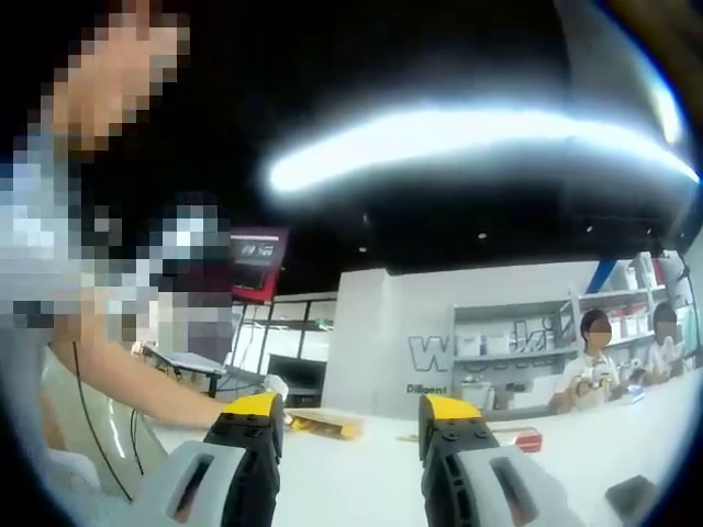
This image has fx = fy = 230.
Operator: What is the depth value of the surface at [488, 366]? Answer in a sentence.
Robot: In this image, the depth of the surface at [488, 366] is roughly 2.359 meters.
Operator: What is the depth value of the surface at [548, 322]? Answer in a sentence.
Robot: In this image, the depth of the surface at [548, 322] is roughly 2.227 meters.
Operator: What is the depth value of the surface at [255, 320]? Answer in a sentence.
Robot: In this image, the depth of the surface at [255, 320] is roughly 4.915 meters.
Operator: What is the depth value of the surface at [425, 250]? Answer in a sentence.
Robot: In this image, the depth of the surface at [425, 250] is roughly 3.215 meters.
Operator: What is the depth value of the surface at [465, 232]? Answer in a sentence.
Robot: In this image, the depth of the surface at [465, 232] is roughly 2.764 meters.
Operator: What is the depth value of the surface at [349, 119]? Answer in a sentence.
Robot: In this image, the depth of the surface at [349, 119] is roughly 1.597 meters.
